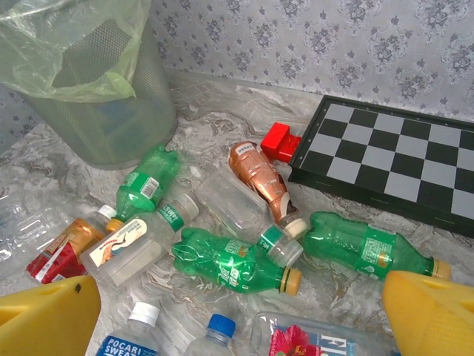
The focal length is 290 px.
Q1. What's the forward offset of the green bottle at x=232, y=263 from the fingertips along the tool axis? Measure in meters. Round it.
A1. Around 0.19 meters.

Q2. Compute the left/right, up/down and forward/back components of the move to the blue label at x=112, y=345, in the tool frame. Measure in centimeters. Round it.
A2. Left: 13 centimeters, down: 21 centimeters, forward: 13 centimeters.

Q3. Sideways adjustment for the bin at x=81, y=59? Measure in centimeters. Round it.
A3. Left: 19 centimeters.

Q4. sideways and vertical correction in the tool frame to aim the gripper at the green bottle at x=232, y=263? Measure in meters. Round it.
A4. Left: 0.01 meters, down: 0.16 meters.

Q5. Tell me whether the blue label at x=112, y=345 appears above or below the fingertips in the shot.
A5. Below.

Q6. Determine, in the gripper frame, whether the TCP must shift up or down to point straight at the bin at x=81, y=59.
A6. Up.

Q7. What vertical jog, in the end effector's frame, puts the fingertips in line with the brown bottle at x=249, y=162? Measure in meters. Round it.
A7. Down: 0.09 meters.

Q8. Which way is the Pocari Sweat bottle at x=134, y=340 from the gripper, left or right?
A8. Left.

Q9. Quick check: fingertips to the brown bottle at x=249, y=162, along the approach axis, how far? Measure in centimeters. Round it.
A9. Around 33 centimeters.

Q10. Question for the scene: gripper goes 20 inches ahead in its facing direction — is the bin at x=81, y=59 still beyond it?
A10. No.

